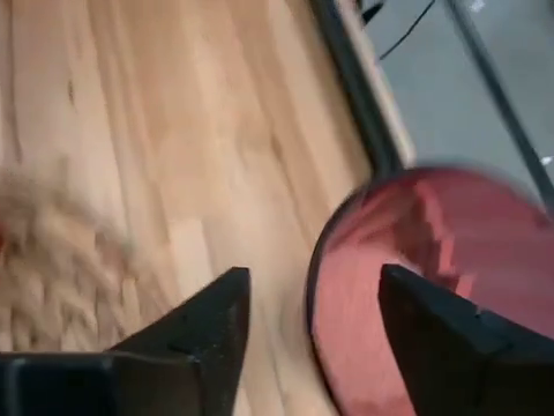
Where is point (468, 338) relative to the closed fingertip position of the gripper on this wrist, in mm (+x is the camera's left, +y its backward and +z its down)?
(-21, 44, 3)

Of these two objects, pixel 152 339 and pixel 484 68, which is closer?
pixel 152 339

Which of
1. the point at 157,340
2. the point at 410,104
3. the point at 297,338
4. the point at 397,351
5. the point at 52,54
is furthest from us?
the point at 410,104

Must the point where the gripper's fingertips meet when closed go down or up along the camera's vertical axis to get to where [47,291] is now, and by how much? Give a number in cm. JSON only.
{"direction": "down", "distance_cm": 3.1}

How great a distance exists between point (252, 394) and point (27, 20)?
0.323m

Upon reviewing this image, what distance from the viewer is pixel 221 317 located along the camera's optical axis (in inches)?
2.78

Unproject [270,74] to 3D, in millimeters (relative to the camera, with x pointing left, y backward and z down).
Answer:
(5, -307, -109)

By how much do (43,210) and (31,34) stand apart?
15.0cm

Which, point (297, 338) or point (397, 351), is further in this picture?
point (297, 338)

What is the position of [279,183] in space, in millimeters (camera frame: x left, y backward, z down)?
(-2, -277, -18)

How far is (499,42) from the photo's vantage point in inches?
60.03

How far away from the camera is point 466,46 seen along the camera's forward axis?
1498mm

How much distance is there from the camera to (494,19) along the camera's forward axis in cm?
156.2

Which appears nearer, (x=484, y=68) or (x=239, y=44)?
(x=239, y=44)

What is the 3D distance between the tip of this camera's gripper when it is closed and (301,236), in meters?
0.158

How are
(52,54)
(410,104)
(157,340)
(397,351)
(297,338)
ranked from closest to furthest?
(157,340) → (397,351) → (297,338) → (52,54) → (410,104)

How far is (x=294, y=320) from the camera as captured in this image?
0.247 metres

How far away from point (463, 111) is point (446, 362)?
5.049 ft

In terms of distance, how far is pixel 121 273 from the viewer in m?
0.236

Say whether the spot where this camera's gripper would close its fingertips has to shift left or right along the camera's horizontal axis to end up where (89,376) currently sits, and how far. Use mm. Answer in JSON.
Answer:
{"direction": "left", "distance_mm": 31}

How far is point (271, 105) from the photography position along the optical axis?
0.298m

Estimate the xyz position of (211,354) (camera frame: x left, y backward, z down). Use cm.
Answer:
(1.1, -6.3, 2.5)

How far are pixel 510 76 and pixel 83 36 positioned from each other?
1649 mm

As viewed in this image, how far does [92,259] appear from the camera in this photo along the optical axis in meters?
0.235

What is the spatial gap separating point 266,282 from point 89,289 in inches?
4.30

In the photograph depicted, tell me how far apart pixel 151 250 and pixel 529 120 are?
5.305 feet

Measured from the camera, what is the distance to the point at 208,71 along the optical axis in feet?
0.986
